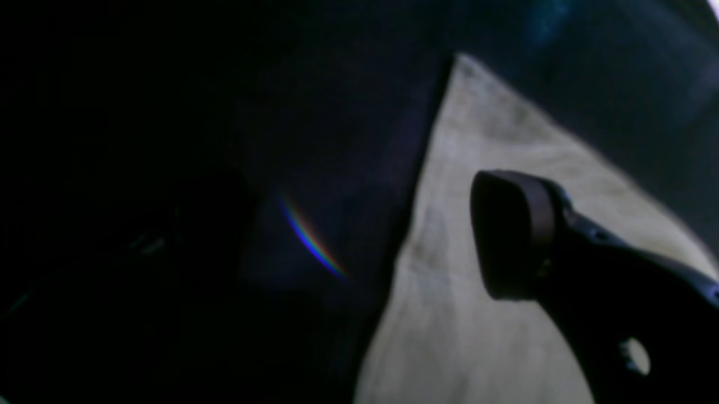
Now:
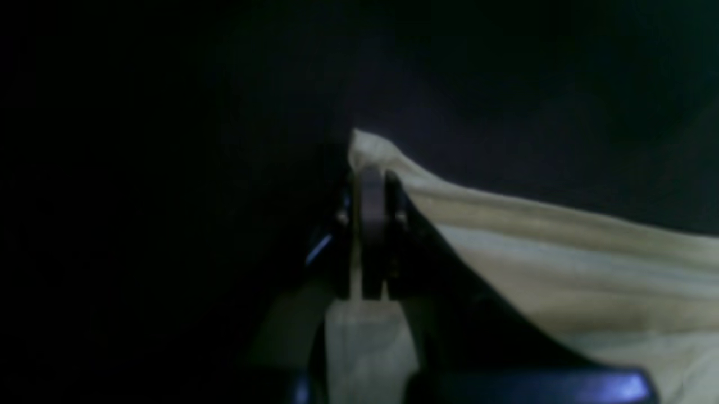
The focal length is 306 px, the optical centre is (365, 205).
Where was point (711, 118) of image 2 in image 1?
[650, 160]
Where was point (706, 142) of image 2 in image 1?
[647, 177]
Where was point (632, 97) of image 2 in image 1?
[603, 133]
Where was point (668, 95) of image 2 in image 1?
[624, 136]
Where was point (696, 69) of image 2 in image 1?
[641, 121]
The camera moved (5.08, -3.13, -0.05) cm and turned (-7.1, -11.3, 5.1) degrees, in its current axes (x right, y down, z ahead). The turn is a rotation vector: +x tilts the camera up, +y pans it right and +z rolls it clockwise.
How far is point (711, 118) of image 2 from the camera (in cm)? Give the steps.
Match in image 1: (650, 160)
Lens distortion: too large to triangulate
Depth ≈ 18.9 cm
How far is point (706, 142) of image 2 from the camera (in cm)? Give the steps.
Match in image 1: (647, 177)
Lens distortion: too large to triangulate
Depth ≈ 19.1 cm
